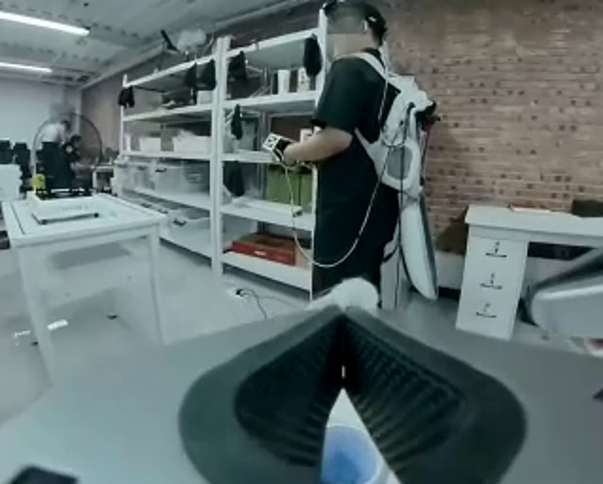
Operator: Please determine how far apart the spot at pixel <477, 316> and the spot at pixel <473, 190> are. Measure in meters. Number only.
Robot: 0.87
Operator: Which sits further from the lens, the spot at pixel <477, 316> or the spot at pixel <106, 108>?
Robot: spot at pixel <106, 108>
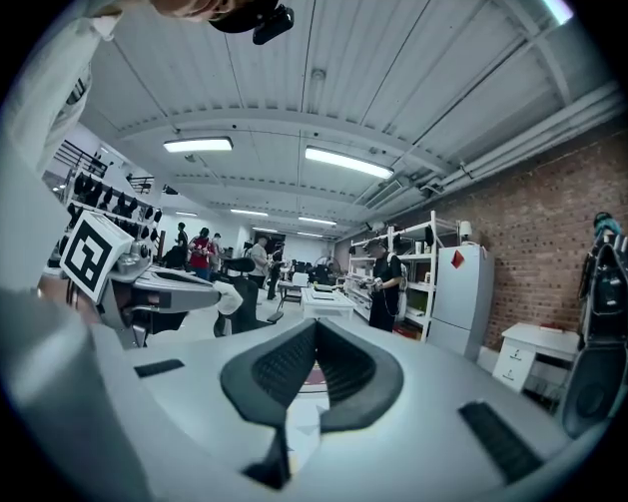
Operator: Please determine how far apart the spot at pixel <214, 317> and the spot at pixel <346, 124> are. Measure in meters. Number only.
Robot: 3.56
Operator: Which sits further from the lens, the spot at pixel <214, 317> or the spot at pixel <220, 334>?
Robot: spot at pixel <214, 317>
